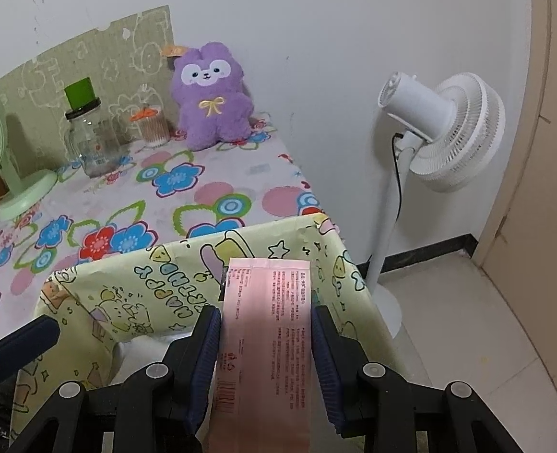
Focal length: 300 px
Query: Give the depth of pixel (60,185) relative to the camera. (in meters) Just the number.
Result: 0.48
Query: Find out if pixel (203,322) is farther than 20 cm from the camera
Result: no
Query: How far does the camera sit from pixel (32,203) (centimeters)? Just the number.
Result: 44
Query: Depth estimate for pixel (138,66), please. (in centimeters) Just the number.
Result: 50
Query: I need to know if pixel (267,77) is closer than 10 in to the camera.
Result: no
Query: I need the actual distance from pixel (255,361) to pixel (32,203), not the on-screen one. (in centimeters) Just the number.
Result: 60
